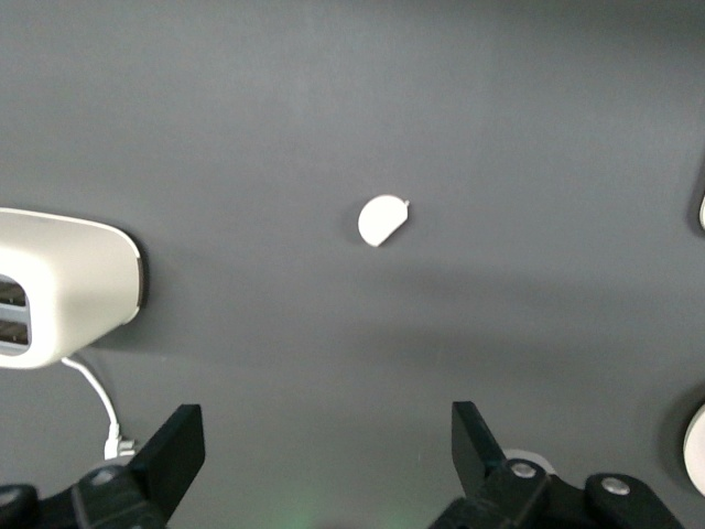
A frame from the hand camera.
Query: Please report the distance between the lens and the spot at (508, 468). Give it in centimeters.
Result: I'd estimate 10.7 centimeters.
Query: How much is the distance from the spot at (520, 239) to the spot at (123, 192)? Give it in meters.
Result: It comes to 0.502 meters.
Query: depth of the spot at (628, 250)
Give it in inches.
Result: I'd say 20.3 inches.
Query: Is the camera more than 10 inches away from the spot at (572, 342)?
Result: Yes
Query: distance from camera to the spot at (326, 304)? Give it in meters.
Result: About 0.561 meters from the camera.
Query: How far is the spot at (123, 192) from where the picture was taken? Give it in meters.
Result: That's 0.543 meters.
